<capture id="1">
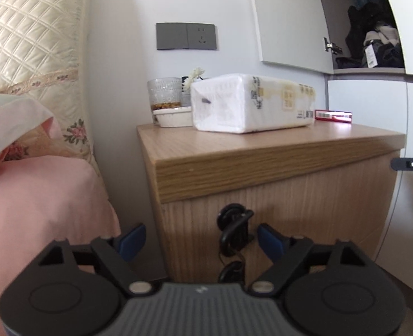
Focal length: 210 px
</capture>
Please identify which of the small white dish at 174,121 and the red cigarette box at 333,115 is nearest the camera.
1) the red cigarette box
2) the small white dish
2)
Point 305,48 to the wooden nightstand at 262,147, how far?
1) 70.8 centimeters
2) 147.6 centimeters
1)
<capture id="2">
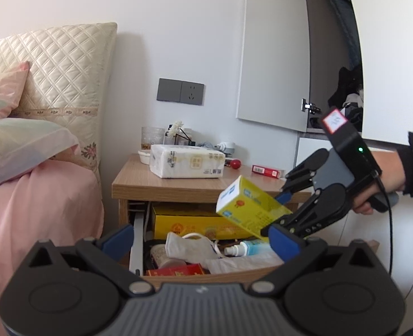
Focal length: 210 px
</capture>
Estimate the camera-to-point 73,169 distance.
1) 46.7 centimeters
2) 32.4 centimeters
1)
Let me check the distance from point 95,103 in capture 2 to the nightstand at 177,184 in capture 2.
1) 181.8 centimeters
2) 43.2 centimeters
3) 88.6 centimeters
2)
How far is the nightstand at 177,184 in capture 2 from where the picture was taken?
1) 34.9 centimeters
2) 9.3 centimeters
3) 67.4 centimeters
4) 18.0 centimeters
1)
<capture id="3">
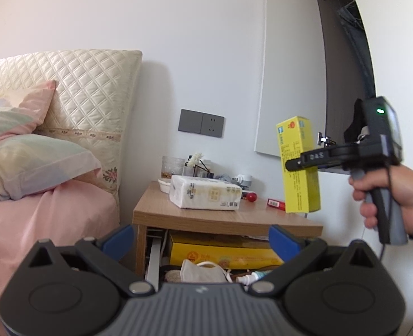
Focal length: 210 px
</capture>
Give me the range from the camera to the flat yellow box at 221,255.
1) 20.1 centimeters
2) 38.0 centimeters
2)
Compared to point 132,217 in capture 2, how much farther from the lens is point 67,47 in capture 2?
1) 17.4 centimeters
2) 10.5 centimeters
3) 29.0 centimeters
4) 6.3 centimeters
2)
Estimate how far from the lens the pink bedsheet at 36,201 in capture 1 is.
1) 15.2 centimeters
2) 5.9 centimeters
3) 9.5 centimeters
1)
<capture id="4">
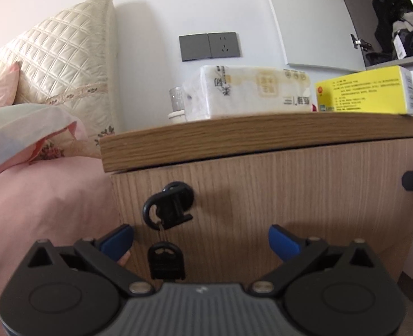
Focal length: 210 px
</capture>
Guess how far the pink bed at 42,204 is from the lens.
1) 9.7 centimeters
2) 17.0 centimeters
2)
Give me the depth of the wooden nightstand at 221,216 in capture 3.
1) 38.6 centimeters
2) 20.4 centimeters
1)
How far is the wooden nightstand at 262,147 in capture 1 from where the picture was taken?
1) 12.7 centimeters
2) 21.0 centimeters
1)
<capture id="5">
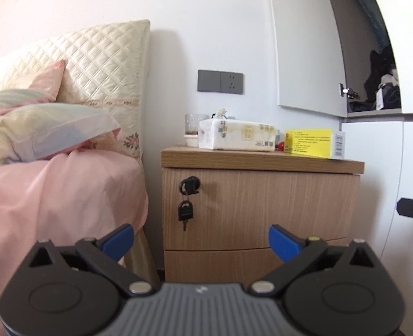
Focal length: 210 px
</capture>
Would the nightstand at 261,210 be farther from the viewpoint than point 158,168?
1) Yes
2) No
2)
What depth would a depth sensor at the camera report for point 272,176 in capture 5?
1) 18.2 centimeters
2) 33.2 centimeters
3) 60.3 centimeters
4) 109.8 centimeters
2)
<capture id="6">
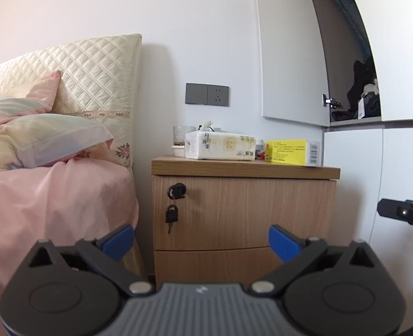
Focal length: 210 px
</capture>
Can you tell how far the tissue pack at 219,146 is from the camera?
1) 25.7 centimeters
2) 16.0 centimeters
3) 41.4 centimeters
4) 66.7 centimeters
3)
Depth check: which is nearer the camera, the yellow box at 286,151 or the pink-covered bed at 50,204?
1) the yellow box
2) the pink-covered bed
2)
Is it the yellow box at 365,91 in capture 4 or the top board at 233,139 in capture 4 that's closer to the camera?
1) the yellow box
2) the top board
2)
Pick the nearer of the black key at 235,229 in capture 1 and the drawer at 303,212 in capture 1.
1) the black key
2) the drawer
1)
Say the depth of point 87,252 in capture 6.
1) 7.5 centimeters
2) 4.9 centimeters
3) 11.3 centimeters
1)
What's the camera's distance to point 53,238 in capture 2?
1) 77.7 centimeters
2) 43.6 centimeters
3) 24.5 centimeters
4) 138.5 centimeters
3)
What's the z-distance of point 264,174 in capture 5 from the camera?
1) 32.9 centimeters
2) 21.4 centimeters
1)
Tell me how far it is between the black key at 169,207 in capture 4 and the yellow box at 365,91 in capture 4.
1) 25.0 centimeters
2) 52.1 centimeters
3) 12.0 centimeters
1)
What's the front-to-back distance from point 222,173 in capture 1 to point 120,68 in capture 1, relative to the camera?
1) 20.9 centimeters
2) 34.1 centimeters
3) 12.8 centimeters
2)
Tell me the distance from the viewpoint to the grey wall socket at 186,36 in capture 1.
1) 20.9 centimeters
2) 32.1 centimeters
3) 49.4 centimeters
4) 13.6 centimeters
3)
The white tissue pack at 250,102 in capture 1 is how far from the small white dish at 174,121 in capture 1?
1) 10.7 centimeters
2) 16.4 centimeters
2)
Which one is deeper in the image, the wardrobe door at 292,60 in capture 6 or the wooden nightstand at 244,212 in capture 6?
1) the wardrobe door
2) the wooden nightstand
1)
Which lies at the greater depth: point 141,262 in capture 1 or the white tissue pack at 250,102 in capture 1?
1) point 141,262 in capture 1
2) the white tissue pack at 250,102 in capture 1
1)
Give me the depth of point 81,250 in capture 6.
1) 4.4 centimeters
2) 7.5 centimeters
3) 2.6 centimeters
2)
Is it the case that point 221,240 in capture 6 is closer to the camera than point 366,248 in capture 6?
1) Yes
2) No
2)
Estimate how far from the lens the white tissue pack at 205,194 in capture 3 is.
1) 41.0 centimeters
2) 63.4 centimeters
1)
